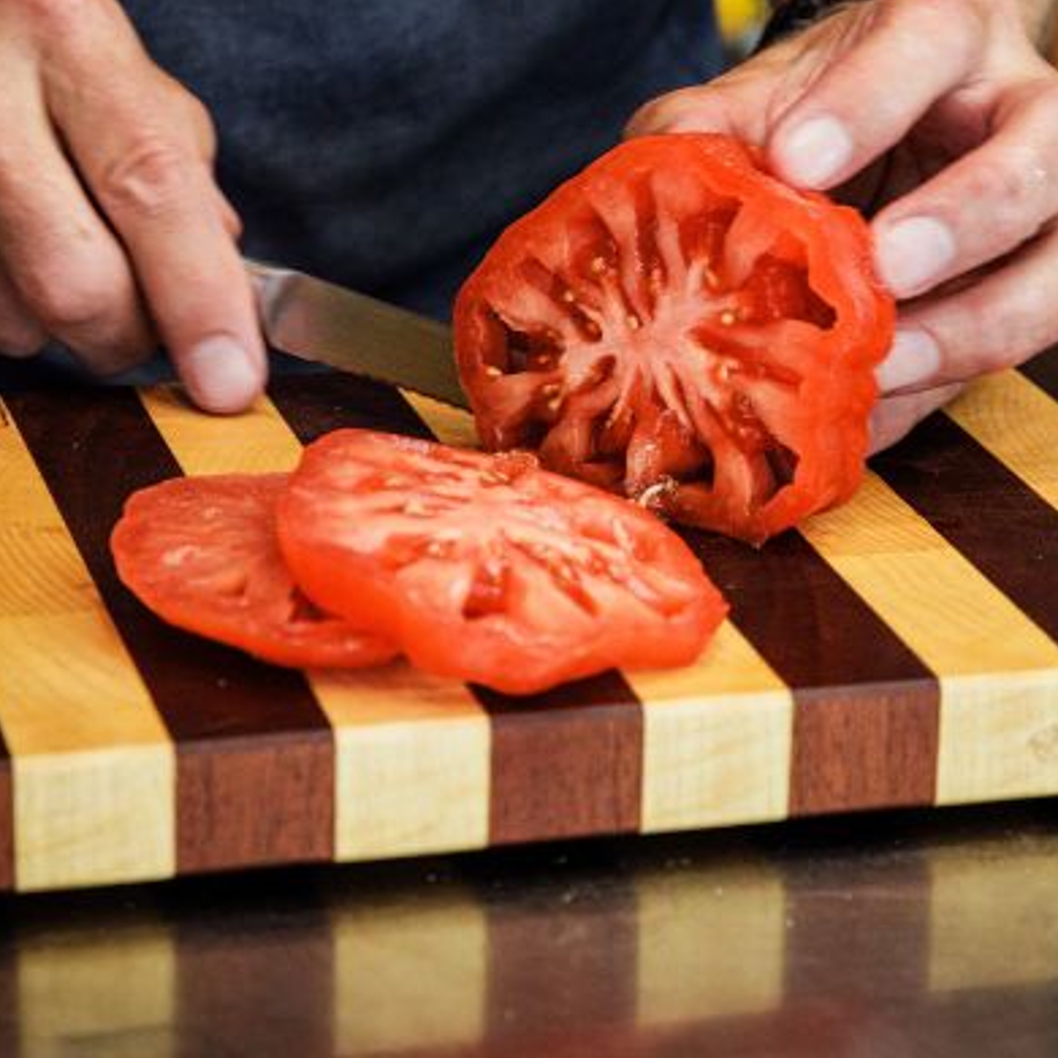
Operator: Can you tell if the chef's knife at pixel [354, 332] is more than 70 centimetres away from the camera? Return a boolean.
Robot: true
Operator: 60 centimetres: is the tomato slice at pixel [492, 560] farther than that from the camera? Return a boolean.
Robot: true
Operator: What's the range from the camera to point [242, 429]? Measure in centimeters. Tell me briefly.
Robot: 103.1 centimetres from the camera.
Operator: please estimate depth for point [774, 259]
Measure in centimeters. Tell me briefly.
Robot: Around 96.7 centimetres.
